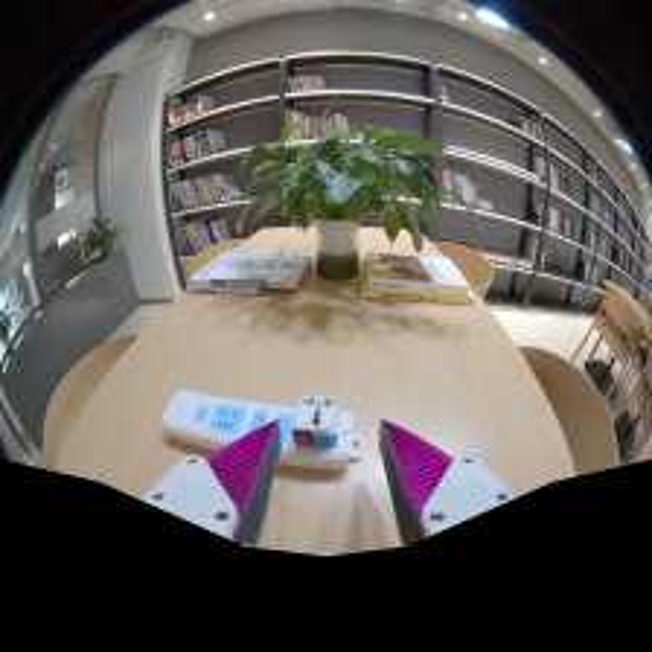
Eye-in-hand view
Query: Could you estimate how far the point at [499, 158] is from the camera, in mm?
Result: 1394 millimeters
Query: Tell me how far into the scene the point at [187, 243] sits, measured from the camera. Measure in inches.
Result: 77.6 inches
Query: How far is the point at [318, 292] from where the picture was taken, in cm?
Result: 49.2 centimeters
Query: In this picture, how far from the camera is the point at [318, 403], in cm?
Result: 20.4 centimeters
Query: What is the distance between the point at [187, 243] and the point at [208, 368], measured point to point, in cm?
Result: 213.5 centimeters
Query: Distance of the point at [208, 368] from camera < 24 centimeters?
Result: no
